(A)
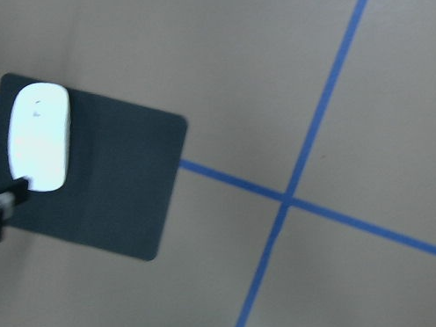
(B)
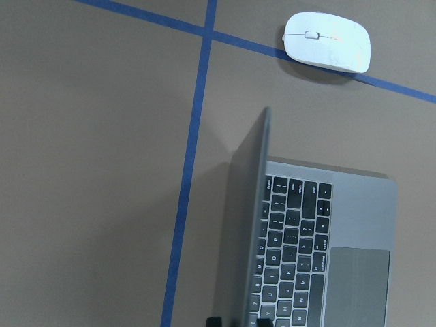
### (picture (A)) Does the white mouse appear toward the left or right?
left

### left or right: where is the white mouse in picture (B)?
right

